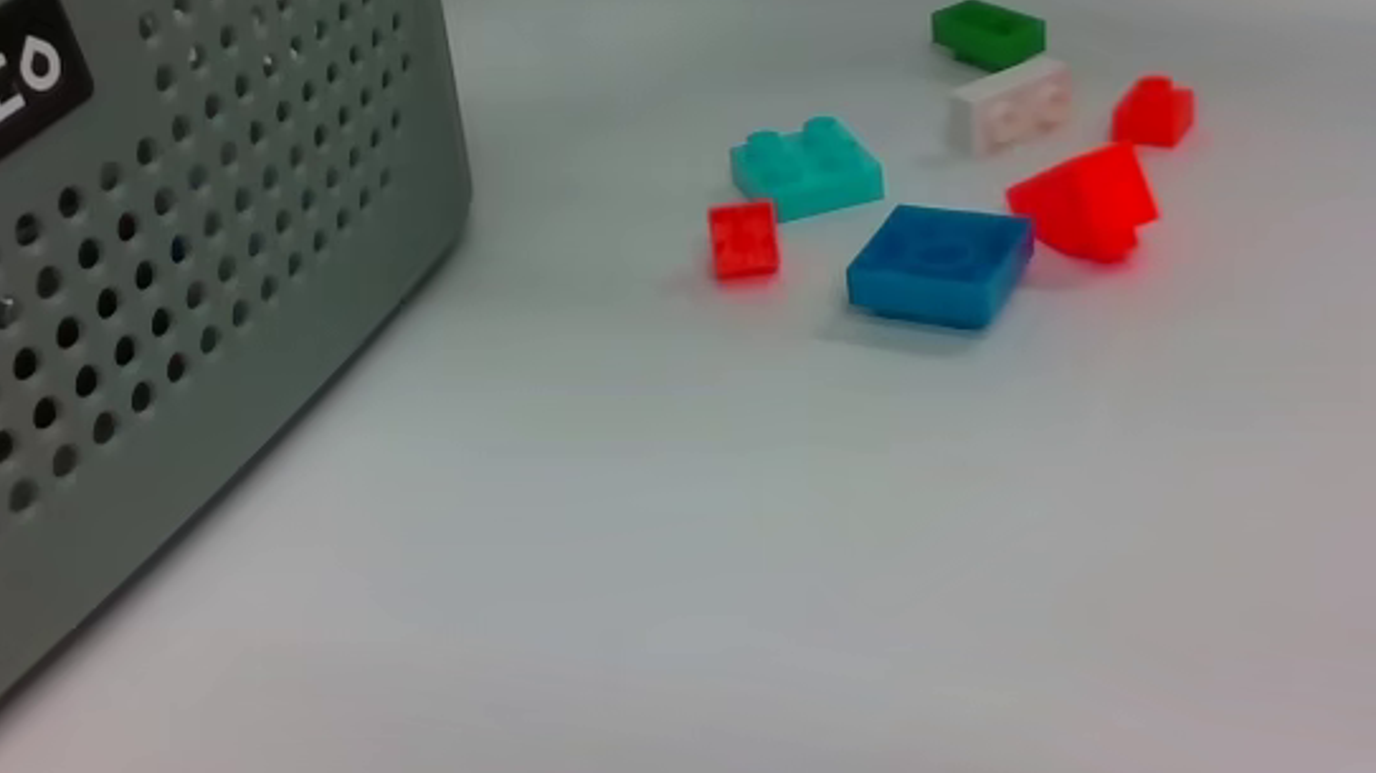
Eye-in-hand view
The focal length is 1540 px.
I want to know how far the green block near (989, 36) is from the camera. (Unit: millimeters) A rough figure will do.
440 millimetres.
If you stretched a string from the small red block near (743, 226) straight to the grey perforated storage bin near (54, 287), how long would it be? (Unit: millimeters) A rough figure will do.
164 millimetres.
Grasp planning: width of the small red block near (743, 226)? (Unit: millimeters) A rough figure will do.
15 millimetres.
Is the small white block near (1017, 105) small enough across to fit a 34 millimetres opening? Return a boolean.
True
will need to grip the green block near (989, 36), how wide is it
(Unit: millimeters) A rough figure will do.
19 millimetres.
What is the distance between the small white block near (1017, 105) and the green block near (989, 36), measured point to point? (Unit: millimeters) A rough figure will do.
45 millimetres.
